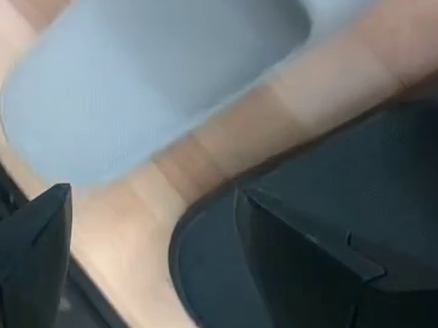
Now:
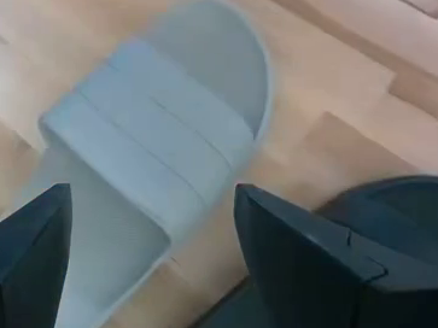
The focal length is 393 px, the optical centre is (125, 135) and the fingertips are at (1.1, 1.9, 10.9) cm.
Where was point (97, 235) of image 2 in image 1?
[202, 28]
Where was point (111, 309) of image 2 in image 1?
[196, 120]
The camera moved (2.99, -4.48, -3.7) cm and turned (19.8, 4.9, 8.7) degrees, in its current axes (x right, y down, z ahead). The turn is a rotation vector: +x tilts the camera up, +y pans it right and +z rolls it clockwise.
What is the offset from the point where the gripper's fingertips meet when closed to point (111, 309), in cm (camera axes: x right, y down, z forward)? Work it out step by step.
Match in image 1: (196, 120)
Lens distortion: small
Corrected for the turn = (196, 120) rotated by (-19.8, -4.9, -8.7) degrees = (171, 250)
Disparity in x = 171 - 111 = 60 px
Pixels from centre = 171 - 125 = 46 px
Depth = (focal length * move right - pixels from centre * move ahead) / disparity = (393 * 2.99 - 46 * (-3.7)) / 60 = (1175.07 - (-170.2)) / 60 = 1345.27 / 60 = 22.4 cm
Right of the camera = (x - centre x) * depth / focal length = (111 - 125) * 22.4 / 393 = -0.8 cm
Down from the camera = (y - centre y) * depth / focal length = (309 - 135) * 22.4 / 393 = 9.9 cm
From the fingertips = (right, down, depth) - fingertips = (-0.8, 9.9, 22.4) - (1.1, 1.9, 10.9) = (-1.9, 8.0, 11.5) cm
Between the fingers? no
